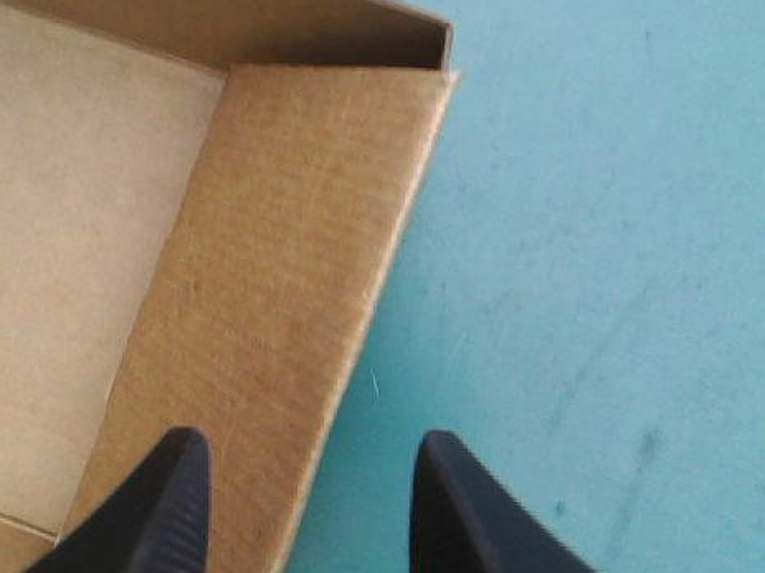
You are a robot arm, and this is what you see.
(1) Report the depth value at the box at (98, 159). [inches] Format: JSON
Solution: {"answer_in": 11.6}
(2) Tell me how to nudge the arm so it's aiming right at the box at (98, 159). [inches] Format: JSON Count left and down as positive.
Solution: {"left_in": 3.0, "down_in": -0.3}
